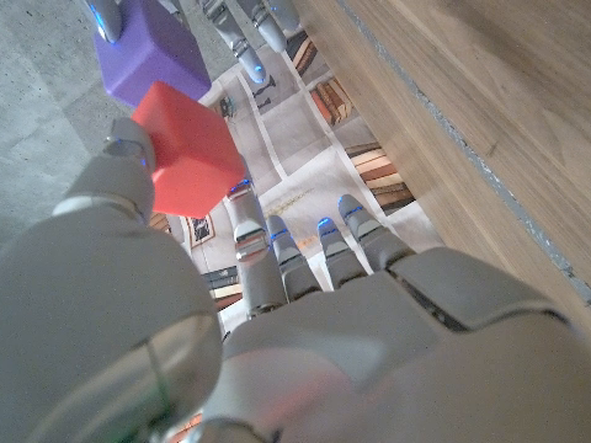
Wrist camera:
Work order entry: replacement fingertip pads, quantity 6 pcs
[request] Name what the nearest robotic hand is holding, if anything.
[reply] A red block.
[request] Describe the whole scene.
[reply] A grey robotic hand with blue-lit fingertips holds a red block in the foreground, while other robotic fingers are near a purple block at the top. Below is a sheet printed with pictures of books on shelves, beside a wooden surface on the right and a grey surface on the left.
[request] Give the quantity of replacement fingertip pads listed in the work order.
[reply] 6 pcs
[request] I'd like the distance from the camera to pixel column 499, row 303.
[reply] 60 mm or so.
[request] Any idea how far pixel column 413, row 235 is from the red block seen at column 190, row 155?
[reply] Looks like 502 mm.
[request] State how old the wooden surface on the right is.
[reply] Can't tell from the photo.
